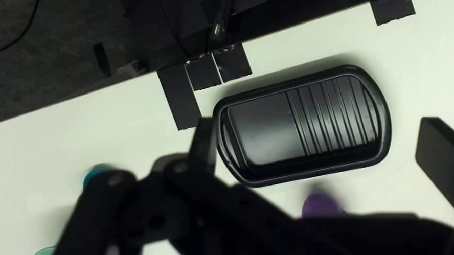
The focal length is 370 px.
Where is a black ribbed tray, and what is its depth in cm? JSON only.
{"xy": [303, 124], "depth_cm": 57.2}
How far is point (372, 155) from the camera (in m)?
0.536
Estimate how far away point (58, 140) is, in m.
0.707
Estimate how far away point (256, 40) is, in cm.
56.3
